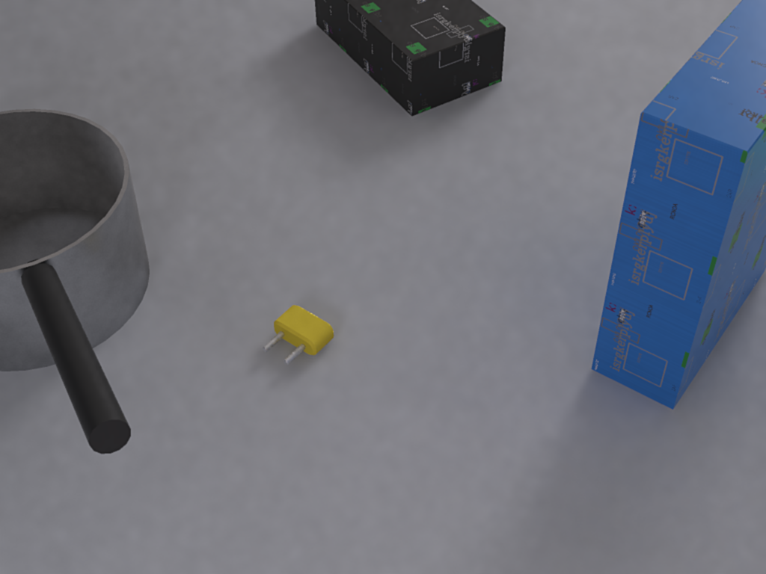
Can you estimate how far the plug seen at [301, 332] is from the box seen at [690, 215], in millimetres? 273 mm
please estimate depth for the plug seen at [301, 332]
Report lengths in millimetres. 730 mm
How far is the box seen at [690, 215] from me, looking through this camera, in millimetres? 591 mm
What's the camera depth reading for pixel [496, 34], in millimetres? 910 mm
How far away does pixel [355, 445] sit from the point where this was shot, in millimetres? 684 mm
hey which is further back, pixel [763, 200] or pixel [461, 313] pixel [461, 313]
